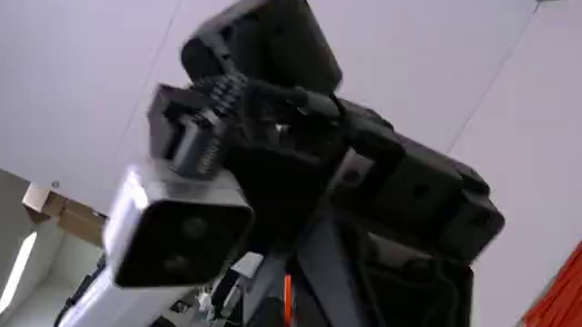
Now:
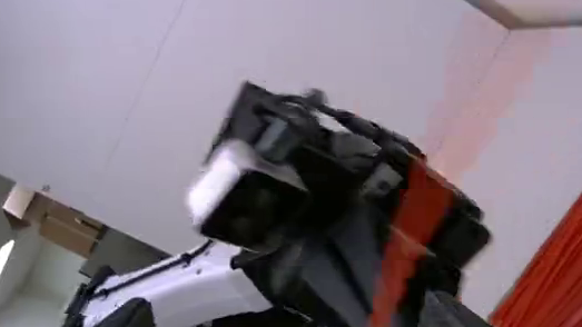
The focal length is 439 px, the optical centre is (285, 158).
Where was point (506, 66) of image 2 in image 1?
[536, 40]
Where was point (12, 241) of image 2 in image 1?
[35, 234]
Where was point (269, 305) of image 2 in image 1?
moved
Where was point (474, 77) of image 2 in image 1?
[500, 54]
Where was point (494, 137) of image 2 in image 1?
[524, 118]
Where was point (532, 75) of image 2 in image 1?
[566, 49]
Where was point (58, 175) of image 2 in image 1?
[66, 171]
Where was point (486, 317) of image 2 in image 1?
[522, 314]
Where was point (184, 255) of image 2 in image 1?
moved
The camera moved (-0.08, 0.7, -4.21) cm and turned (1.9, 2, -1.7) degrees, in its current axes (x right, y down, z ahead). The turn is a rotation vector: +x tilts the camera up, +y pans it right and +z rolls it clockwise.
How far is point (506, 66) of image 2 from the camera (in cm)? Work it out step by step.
In image 1: (536, 40)
Lens distortion: small
Corrected for the turn = (536, 40) rotated by (-1.9, -2, 1.7) degrees = (517, 65)
Shift in x = 517 - 506 = 11 px
Pixels from centre = 517 - 285 = 232 px
Depth = (focal length * move right - pixels from centre * move ahead) / shift = (439 * (-0.08) - 232 * (-4.21)) / 11 = (-35.12 - (-976.72)) / 11 = 941.6 / 11 = 85.6 cm
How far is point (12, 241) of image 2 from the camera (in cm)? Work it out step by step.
In image 1: (35, 234)
Lens distortion: small
Corrected for the turn = (35, 234) rotated by (-1.9, -2, 1.7) degrees = (10, 243)
Shift in x = 10 - 12 = -2 px, too small to triangulate
Estimated depth: about 438.0 cm
